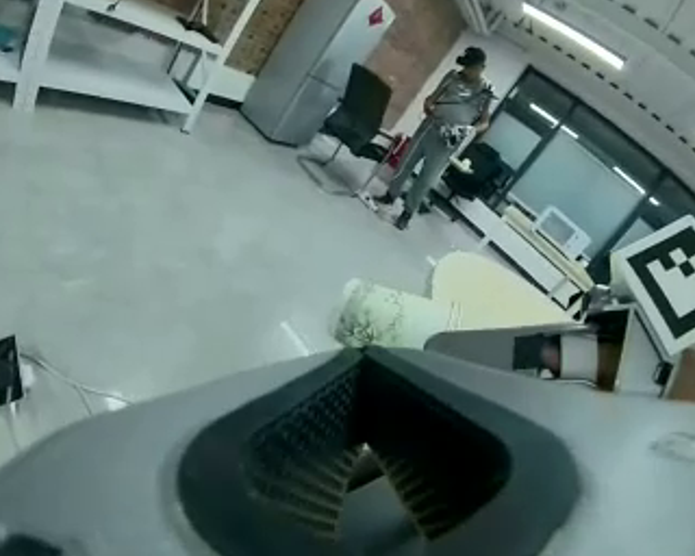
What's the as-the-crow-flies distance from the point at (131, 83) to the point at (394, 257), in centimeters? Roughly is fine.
204 cm.

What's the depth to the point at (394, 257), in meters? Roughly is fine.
2.37 m.

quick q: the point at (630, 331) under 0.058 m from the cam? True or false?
False.

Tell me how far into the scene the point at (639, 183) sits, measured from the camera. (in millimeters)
3576 mm.

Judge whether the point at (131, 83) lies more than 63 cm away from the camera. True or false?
True.

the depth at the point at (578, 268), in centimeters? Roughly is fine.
238 cm.

